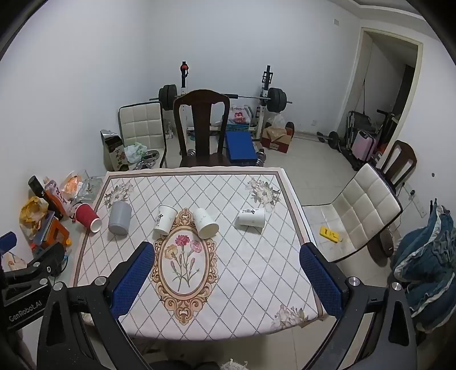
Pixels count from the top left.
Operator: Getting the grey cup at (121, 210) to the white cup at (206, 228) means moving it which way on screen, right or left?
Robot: right
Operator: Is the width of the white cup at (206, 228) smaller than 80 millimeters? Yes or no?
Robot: Yes
